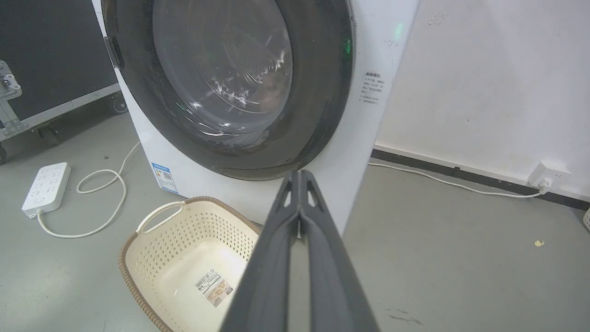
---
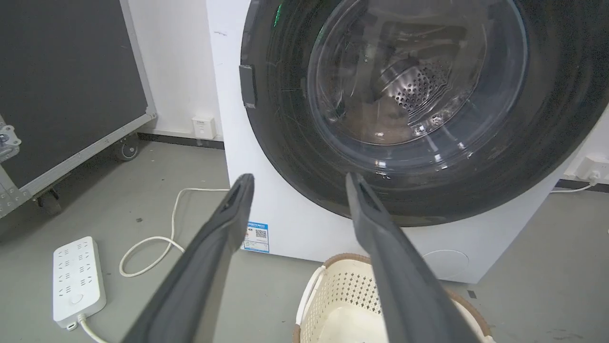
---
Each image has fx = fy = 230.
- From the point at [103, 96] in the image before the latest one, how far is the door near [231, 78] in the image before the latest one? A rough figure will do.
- about 1008 mm
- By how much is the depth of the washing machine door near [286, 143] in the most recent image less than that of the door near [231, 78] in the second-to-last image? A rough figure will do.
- 72 mm
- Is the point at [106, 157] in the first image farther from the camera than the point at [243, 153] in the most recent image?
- yep
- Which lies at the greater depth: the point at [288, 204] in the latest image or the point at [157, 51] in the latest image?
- the point at [157, 51] in the latest image
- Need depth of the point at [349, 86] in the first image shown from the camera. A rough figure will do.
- about 308 mm
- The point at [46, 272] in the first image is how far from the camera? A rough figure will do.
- about 537 mm
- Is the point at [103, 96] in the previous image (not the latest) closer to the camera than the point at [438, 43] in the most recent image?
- nope
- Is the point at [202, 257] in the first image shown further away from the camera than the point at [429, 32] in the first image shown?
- nope
